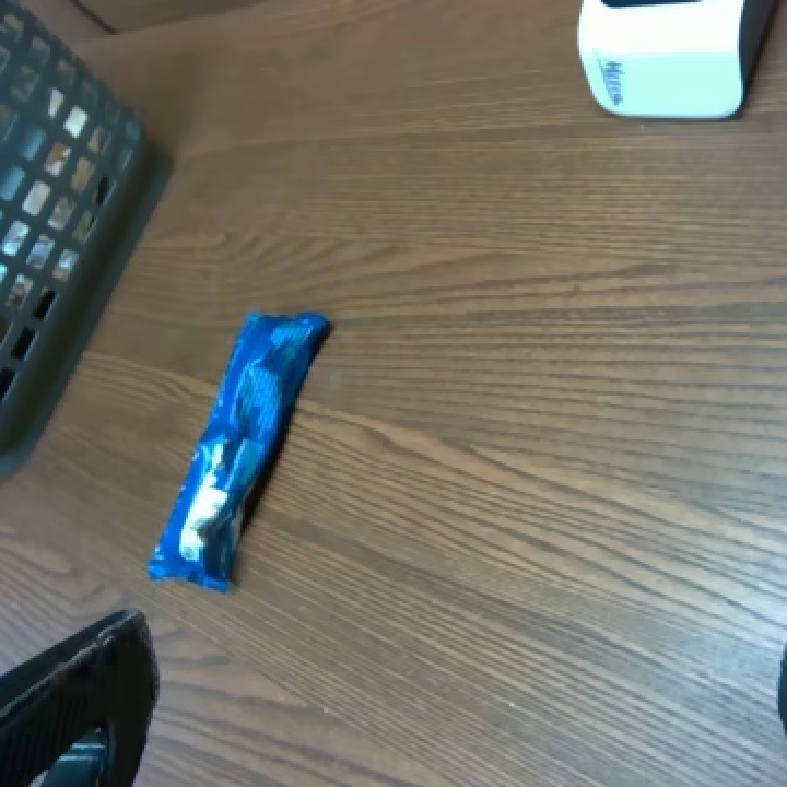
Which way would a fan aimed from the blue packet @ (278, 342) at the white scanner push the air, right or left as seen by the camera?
right

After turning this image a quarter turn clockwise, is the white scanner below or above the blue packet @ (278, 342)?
below

